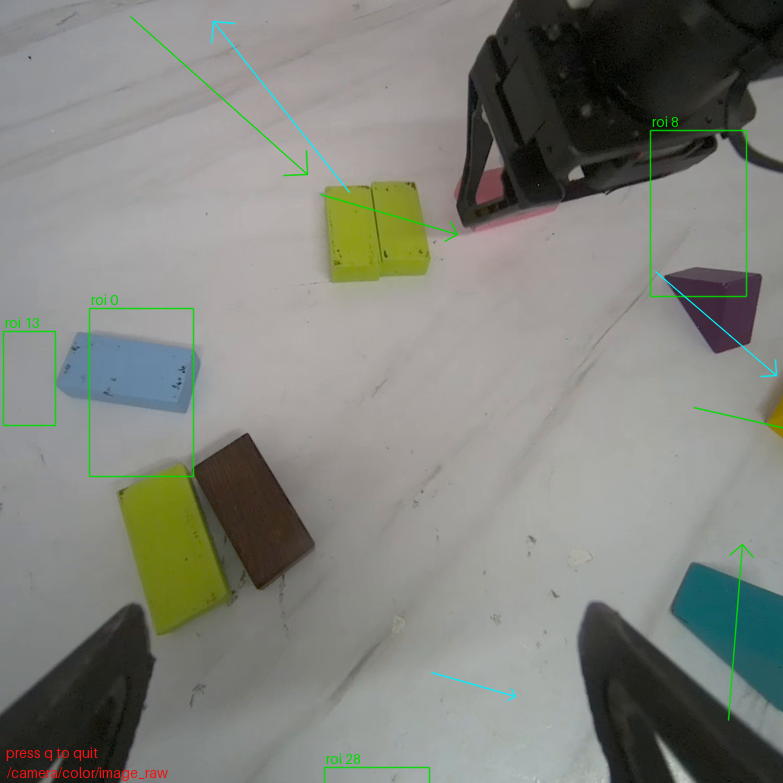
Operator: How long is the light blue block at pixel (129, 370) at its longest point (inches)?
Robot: roughly 2.5 inches
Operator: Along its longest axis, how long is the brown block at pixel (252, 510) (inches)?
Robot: roughly 2.4 inches
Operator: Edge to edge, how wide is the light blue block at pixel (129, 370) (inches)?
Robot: roughly 1.3 inches
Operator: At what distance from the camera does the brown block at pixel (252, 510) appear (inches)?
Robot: roughly 7.8 inches
